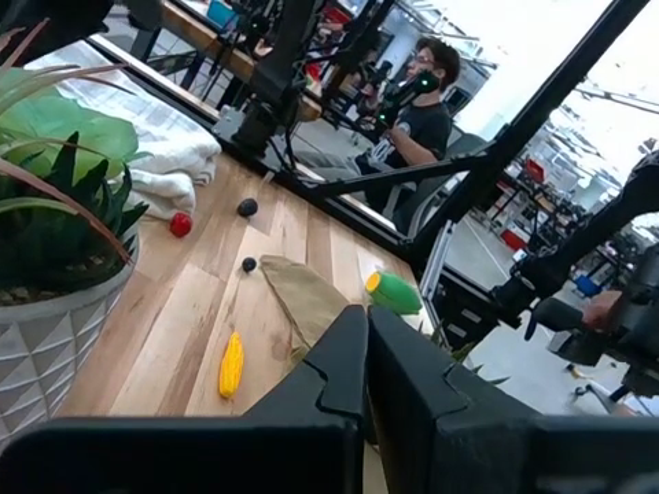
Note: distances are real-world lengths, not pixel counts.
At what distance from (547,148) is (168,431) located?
4.691 metres

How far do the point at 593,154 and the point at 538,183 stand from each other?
511 millimetres

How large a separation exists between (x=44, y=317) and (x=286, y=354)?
0.281 metres

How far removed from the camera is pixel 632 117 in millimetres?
3734

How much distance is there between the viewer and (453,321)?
890 mm

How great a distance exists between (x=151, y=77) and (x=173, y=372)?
60.1 centimetres

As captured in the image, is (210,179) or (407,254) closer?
(210,179)

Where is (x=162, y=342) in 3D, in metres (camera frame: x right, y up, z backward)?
(-0.128, -0.073, -0.341)

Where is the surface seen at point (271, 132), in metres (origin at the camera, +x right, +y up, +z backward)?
(-0.097, 0.191, -0.745)

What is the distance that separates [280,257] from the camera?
54.5cm

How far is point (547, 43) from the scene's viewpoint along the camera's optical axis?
136.93 inches

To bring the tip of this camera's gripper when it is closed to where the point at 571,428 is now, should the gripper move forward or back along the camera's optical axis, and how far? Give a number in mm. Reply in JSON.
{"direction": "back", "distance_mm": 75}

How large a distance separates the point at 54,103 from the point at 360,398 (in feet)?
0.649

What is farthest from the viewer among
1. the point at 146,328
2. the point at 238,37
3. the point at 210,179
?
the point at 238,37

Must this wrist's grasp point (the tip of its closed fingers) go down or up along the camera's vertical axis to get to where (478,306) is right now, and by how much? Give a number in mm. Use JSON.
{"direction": "down", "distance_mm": 98}

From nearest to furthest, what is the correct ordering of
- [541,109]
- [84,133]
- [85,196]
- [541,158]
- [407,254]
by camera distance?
[85,196] → [84,133] → [541,109] → [407,254] → [541,158]

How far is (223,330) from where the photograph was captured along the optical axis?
1.281 ft

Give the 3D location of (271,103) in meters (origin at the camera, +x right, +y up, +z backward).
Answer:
(-0.093, 0.230, -0.715)

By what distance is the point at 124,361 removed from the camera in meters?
0.309

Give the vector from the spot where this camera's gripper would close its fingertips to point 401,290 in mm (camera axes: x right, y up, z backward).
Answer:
(87, -39, -497)

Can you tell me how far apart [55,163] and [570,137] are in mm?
4637

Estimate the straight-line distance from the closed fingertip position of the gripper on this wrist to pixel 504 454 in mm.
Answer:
68

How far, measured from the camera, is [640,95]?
3641 millimetres

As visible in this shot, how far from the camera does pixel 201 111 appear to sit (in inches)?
30.43

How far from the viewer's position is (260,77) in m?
0.703

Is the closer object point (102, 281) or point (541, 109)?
point (102, 281)

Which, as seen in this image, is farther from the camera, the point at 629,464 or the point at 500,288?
the point at 500,288
